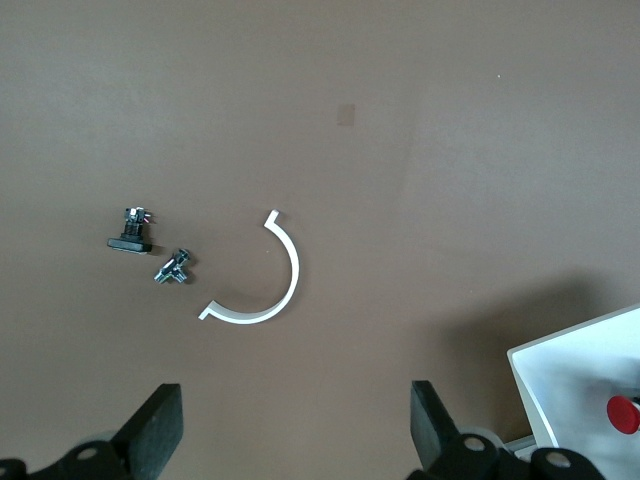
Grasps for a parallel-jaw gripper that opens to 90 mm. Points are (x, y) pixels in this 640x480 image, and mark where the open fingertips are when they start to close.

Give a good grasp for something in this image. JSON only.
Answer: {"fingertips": [[277, 292], [294, 303]]}

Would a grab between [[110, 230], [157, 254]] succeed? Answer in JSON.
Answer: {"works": true}

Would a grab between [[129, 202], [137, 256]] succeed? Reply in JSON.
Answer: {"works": true}

